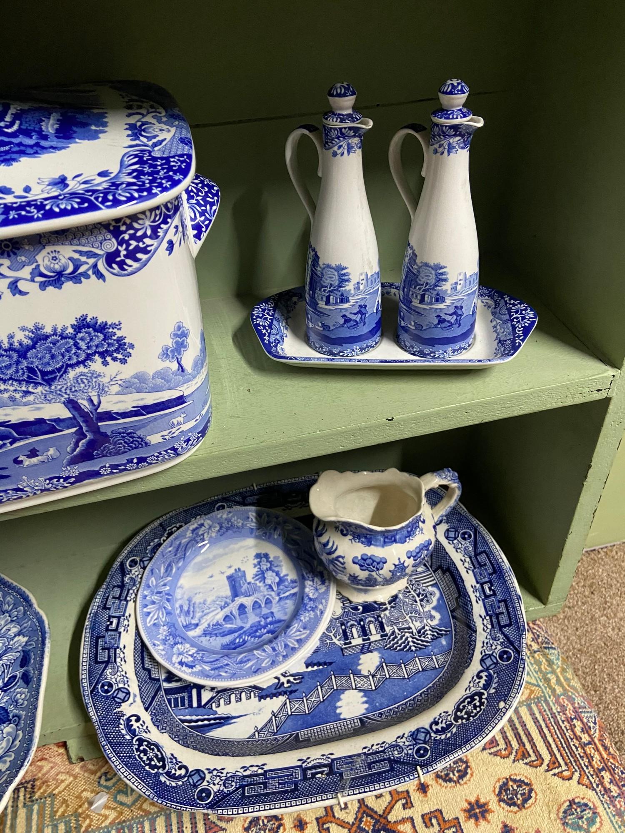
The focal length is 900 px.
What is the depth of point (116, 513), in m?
0.968
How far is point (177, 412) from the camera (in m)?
0.626
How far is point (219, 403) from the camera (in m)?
0.703
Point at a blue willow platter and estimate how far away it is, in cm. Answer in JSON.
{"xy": [324, 699], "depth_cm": 84.9}
